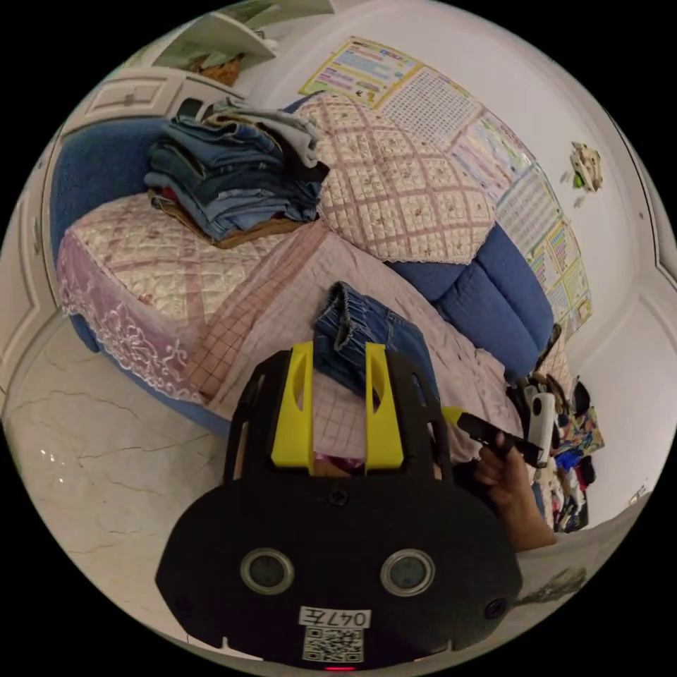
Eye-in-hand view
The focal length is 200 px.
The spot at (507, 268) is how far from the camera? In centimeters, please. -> about 163 cm
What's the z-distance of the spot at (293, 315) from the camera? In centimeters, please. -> about 67 cm
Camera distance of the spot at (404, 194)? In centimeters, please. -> about 126 cm
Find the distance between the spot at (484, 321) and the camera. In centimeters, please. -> about 183 cm
